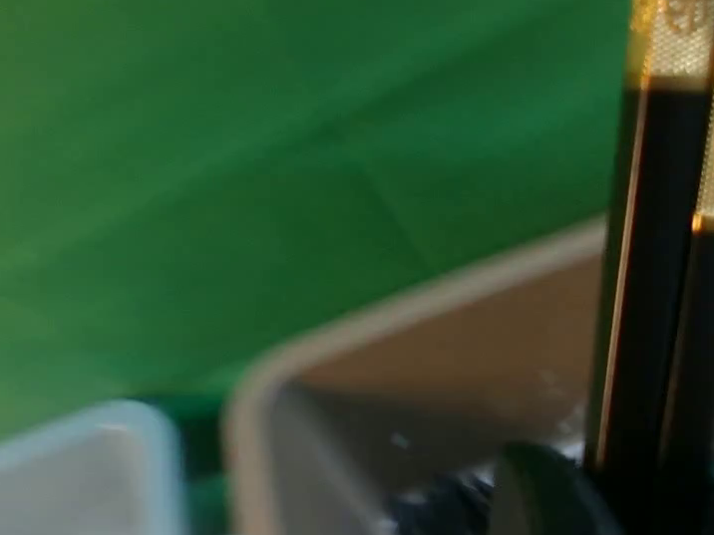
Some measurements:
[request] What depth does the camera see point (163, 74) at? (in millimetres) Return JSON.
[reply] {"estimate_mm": 264}
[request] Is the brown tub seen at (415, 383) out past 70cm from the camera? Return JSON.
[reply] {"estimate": false}
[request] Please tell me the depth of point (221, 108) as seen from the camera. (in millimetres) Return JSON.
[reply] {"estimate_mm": 276}
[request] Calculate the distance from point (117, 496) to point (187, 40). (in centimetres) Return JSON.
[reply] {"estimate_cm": 20.7}
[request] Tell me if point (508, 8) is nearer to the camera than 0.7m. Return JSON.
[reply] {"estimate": true}
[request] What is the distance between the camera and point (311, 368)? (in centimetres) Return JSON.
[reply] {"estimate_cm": 33.2}
